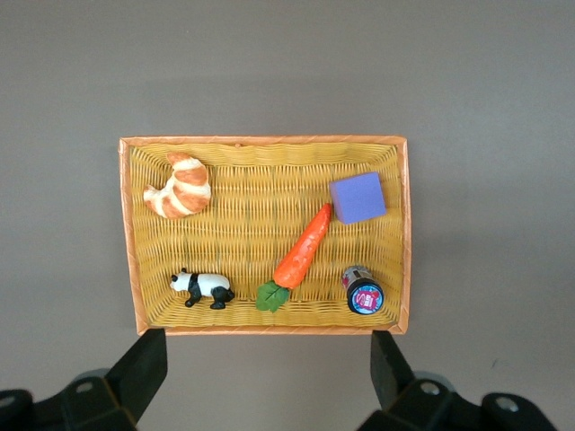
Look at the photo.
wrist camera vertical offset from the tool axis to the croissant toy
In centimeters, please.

7 up

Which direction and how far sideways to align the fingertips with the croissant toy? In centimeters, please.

14 to the left

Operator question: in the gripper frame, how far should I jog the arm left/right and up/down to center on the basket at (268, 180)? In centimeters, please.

2 to the left; 9 up

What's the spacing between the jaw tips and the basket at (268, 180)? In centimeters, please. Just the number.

39

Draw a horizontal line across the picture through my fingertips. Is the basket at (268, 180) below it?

no

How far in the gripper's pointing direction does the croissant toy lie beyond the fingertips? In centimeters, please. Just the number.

33

